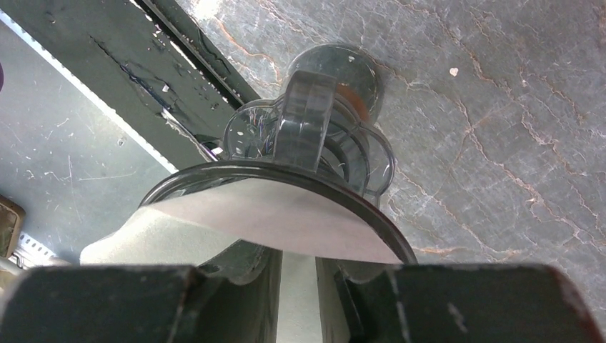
depth from camera for the spot at (481,231)
Tell me briefly. Maybe 33.3 centimetres.
depth from camera for the spot at (36,138)
Tell me briefly. Maybe 38.3 centimetres.
depth from camera for the spot at (144,116)
Tell me briefly. Maybe 33.0 centimetres.
depth from camera for the spot at (68,173)
Tell me briefly. Maybe 40.8 centimetres.
